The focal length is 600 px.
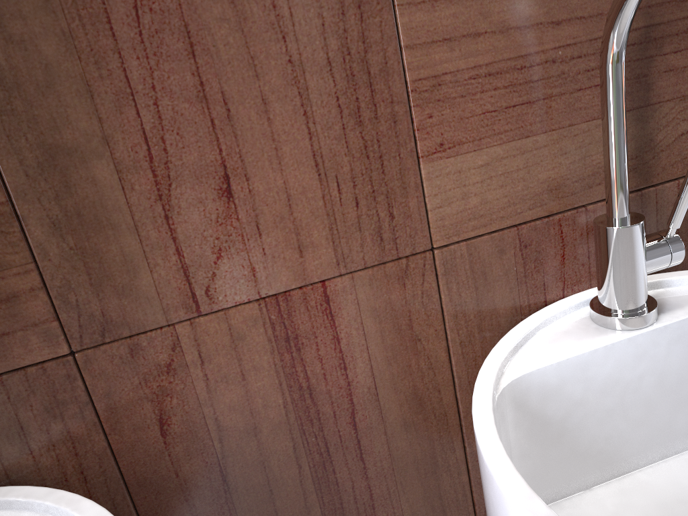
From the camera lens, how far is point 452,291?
1.81ft

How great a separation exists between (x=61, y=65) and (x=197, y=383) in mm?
272

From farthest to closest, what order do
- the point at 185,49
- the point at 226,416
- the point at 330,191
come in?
the point at 226,416
the point at 330,191
the point at 185,49

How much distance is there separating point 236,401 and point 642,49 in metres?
0.48

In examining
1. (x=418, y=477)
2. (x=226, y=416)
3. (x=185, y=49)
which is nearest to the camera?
(x=185, y=49)

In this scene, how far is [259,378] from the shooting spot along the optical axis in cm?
53

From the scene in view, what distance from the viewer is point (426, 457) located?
1.97ft

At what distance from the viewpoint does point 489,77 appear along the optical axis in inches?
19.9

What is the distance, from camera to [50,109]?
0.43 m

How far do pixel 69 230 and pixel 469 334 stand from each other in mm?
362

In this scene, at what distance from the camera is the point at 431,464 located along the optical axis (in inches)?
23.8

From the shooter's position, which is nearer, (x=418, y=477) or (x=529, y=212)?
(x=529, y=212)

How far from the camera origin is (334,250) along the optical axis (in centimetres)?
51

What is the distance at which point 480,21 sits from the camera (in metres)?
0.49

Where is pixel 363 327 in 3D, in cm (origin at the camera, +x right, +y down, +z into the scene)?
(2, 6, 54)

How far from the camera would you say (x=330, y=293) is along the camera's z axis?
52 cm

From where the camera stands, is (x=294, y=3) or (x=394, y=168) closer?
(x=294, y=3)

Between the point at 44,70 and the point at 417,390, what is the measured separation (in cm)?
41

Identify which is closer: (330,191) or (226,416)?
(330,191)

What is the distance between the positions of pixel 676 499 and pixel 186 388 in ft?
1.44

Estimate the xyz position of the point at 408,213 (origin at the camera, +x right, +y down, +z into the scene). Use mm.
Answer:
(56, -38, 520)

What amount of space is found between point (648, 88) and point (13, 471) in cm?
65

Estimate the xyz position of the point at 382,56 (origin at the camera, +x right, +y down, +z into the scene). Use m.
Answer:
(0.03, -0.16, 0.48)
